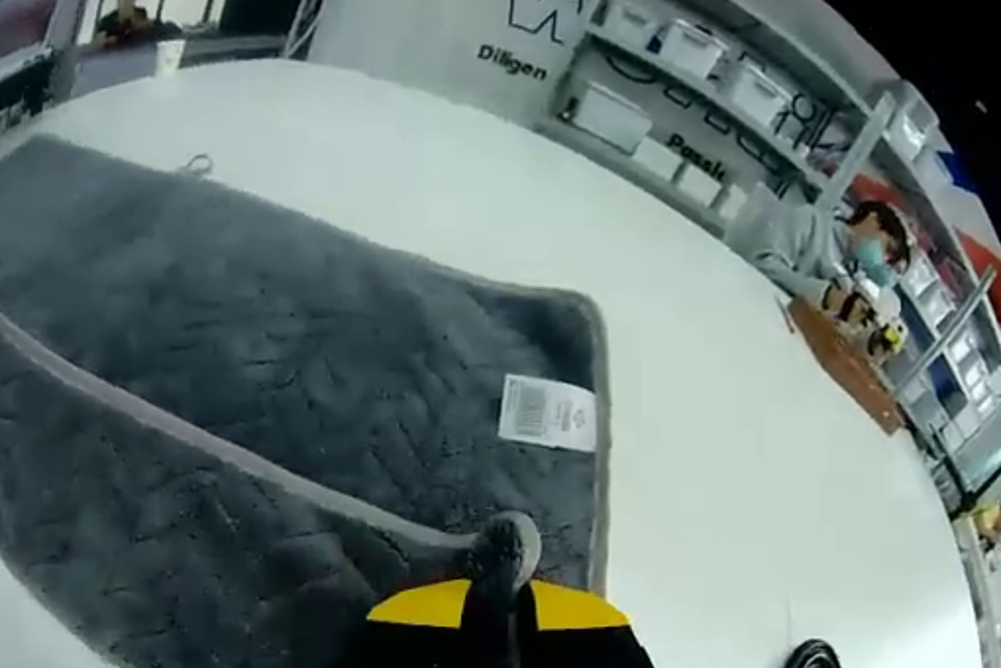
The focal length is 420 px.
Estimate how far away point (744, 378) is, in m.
0.352
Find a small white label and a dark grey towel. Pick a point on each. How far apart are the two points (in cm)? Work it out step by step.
Small white label: at (546, 413), depth: about 18.8 cm
Dark grey towel: at (214, 405), depth: about 13.5 cm
Offset across the image: about 13.1 cm
Depth offset = 18.8 - 13.5 = 5.3 cm
Straight-line distance = sqrt(offset across the image^2 + depth offset^2) = sqrt(13.1^2 + 5.3^2) = 14.1 cm
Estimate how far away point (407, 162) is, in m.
0.396
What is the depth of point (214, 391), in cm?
13.8
